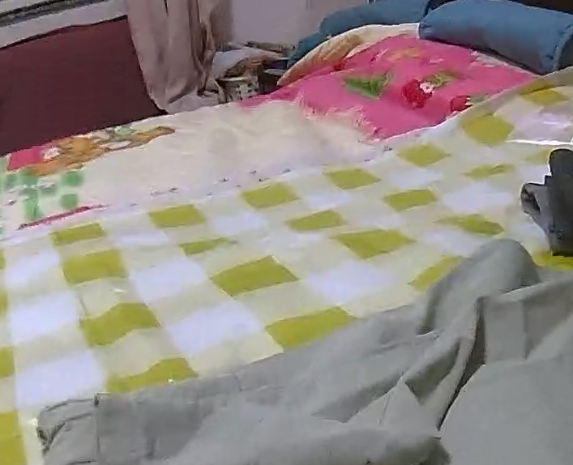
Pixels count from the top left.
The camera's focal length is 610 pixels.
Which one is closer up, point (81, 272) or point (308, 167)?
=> Point (81, 272).
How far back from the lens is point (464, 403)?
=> Approximately 26 centimeters.
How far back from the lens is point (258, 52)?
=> Approximately 224 centimeters.
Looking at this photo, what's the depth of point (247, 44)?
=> Approximately 237 centimeters.
